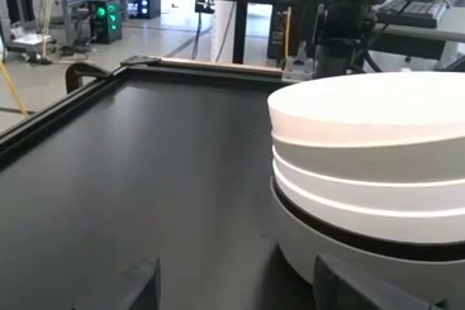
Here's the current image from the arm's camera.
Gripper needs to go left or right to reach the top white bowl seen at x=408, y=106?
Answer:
Easy: right.
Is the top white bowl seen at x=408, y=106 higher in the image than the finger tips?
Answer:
Yes.
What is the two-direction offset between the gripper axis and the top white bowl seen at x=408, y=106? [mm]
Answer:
Move the gripper 126 mm to the right and 24 mm up.
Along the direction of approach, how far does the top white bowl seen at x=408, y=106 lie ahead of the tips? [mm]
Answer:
181 mm in the pointing direction.
